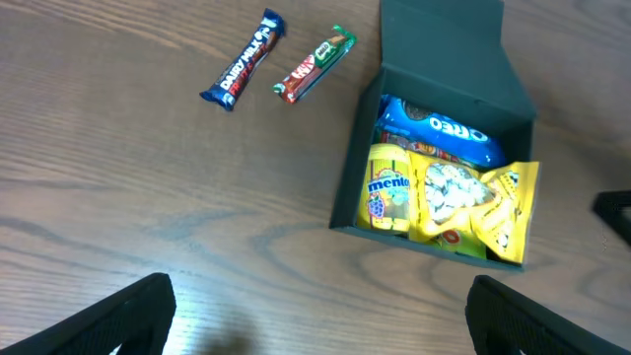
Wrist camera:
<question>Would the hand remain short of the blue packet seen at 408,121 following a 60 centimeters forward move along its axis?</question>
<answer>No</answer>
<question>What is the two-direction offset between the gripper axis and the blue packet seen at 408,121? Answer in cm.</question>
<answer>The gripper should go 10.7 centimeters to the right and 3.5 centimeters down.</answer>
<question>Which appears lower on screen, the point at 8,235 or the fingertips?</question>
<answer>In the image, the fingertips appear lower than the point at 8,235.</answer>
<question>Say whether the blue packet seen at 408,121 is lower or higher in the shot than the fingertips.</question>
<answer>The blue packet seen at 408,121 is higher in the shot.</answer>
